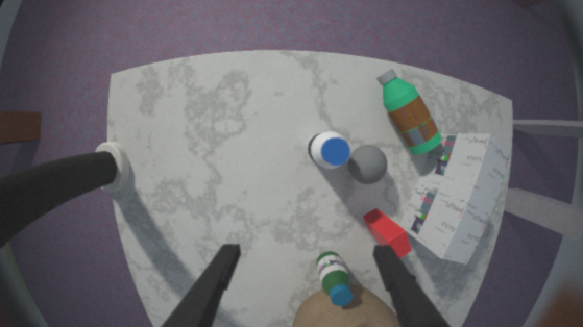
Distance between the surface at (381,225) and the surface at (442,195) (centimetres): 10
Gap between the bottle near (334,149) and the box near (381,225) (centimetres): 11
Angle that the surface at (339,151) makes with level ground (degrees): 0
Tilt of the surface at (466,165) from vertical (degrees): 0
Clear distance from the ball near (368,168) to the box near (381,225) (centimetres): 5
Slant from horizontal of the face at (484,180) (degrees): 0
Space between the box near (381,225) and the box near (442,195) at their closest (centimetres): 3
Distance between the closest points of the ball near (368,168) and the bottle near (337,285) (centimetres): 13
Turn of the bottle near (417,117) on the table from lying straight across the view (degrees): 53
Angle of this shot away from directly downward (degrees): 6
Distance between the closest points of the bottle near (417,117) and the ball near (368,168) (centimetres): 5
